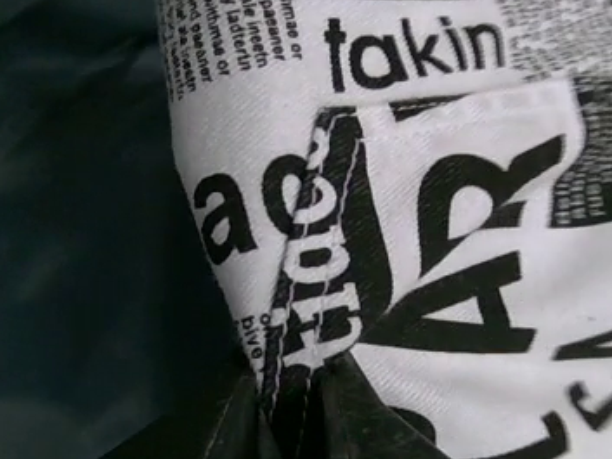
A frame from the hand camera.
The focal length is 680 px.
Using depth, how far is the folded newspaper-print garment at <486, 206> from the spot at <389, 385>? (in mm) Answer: 46
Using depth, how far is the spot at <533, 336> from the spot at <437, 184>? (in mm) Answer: 44
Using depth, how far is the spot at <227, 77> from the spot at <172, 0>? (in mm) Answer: 20
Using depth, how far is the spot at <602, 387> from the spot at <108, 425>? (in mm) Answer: 216
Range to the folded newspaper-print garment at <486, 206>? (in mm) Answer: 151
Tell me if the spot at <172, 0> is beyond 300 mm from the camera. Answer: Nope.
